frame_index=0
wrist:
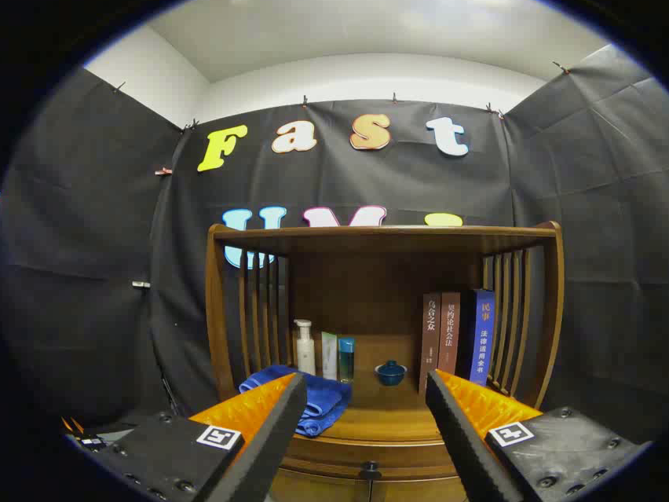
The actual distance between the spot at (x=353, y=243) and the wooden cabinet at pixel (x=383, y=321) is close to 31.1 centimeters.
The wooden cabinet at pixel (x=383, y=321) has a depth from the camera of 65.9 centimeters.
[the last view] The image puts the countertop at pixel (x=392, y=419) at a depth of 36.9 centimeters.
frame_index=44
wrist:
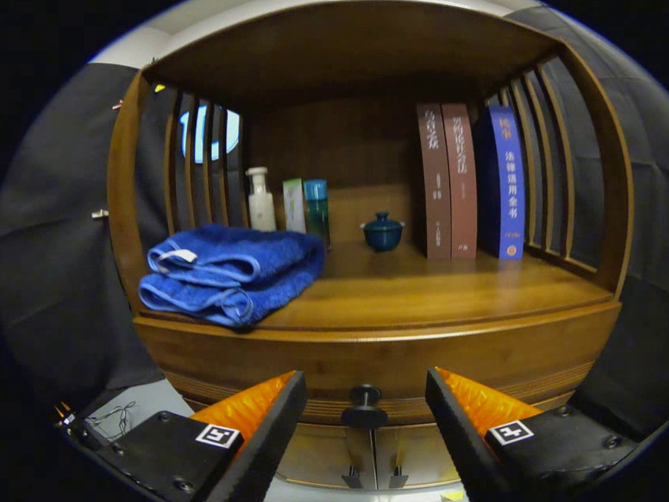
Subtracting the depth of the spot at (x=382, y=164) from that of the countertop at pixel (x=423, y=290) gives -24.6 centimeters.
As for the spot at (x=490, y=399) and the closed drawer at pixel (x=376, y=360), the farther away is the closed drawer at pixel (x=376, y=360).
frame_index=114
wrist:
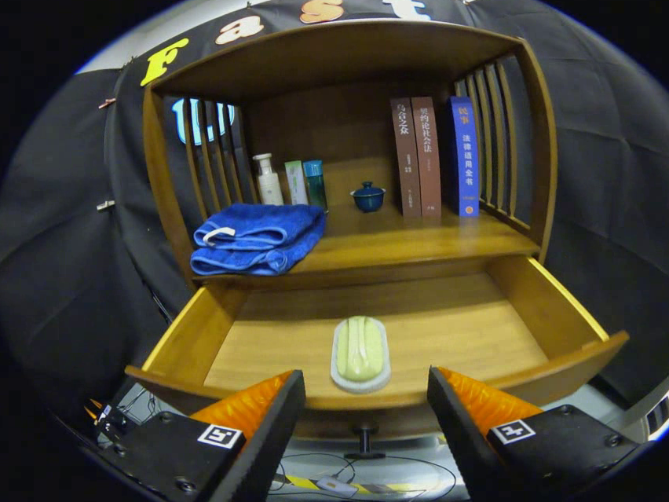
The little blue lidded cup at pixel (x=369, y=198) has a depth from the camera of 51.2 centimeters.
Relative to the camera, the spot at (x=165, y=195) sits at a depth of 31.4 centimeters.
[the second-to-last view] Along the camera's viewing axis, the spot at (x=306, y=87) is 40.8 centimeters out.
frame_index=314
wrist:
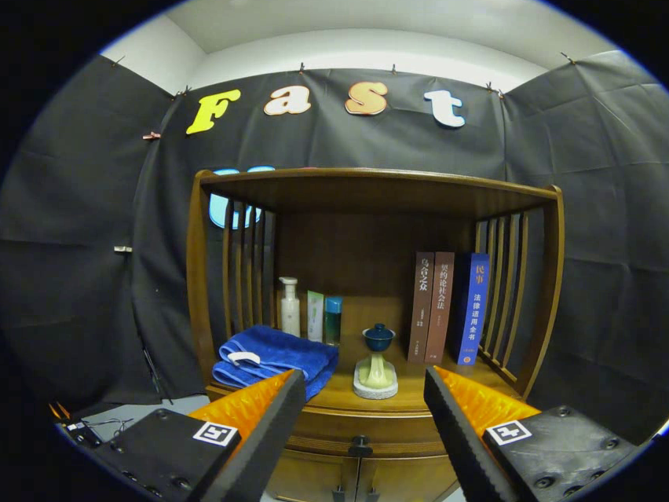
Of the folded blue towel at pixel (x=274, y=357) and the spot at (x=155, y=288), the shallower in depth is the folded blue towel at pixel (x=274, y=357).
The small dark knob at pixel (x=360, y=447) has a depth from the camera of 28.2 centimeters.
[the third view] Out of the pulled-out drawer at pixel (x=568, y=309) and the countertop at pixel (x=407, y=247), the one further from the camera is the countertop.
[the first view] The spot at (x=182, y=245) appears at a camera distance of 120.4 centimeters.
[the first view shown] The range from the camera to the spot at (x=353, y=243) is 47.6 centimeters.
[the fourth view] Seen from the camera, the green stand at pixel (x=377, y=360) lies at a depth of 39.0 centimeters.
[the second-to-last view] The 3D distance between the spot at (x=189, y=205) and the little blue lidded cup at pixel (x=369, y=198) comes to 88.7 centimeters.
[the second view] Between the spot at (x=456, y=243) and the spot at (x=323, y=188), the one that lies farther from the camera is the spot at (x=323, y=188).
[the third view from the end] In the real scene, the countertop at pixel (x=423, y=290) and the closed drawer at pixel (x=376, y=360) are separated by 10.2 centimeters, point to point.
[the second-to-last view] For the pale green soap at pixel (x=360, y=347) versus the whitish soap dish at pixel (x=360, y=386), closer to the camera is the whitish soap dish.
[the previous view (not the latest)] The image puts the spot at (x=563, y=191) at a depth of 60.0 centimeters.
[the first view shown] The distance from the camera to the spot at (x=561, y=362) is 57.6 centimeters.
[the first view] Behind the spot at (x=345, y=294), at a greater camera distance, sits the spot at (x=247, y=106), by 73.7 centimeters.
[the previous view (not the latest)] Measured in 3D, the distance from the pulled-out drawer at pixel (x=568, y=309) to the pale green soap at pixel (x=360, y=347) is 26.7 centimeters.
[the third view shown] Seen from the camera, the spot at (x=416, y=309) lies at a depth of 39.0 centimeters.
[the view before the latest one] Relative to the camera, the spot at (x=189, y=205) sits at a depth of 101.0 centimeters.
